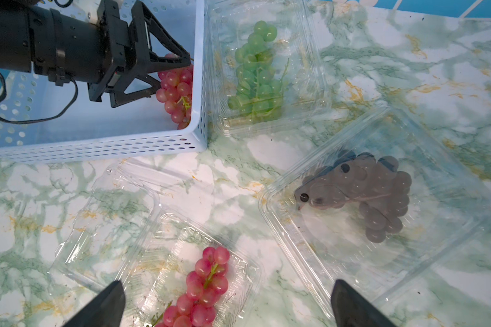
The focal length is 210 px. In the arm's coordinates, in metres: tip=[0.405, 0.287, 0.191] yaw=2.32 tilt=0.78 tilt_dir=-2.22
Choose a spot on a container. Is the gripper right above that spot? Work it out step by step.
Container: pixel (439, 202)
Where the gripper would land: (245, 261)
Offset right in the image ≈ 0.221 m
Offset up in the image ≈ 0.062 m
Image right, in the arm's axes = (cos(yaw), sin(yaw)) = (cos(2.32), sin(2.32)) = (-0.681, 0.732)
Image up, in the arm's axes = (-sin(yaw), cos(yaw)) = (-0.732, -0.681)
Move = offset right * image right + offset up * image up = 0.221 * (-0.681, 0.732) + 0.062 * (-0.732, -0.681) = (-0.196, 0.120) m
Goal = tip + move = (0.405, 0.287) + (-0.196, 0.120) = (0.209, 0.407) m
Length of the move = sqrt((-0.196)^2 + 0.120^2) = 0.230 m
Lined up (within 0.02 m)? 0.230 >= 0.02, so no
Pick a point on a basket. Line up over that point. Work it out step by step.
Basket: pixel (97, 131)
Where the gripper would land: (245, 261)
Offset right in the image ≈ -0.239 m
Offset up in the image ≈ 0.180 m
Image right, in the arm's axes = (cos(yaw), sin(yaw)) = (cos(2.32), sin(2.32)) = (-0.681, 0.732)
Image up, in the arm's axes = (-sin(yaw), cos(yaw)) = (-0.732, -0.681)
Move = offset right * image right + offset up * image up = -0.239 * (-0.681, 0.732) + 0.180 * (-0.732, -0.681) = (0.031, -0.298) m
Goal = tip + move = (0.405, 0.287) + (0.031, -0.298) = (0.436, -0.011) m
Length of the move = sqrt(0.031^2 + (-0.298)^2) = 0.300 m
Lined up to begin with (within 0.02 m)? 0.300 >= 0.02, so no
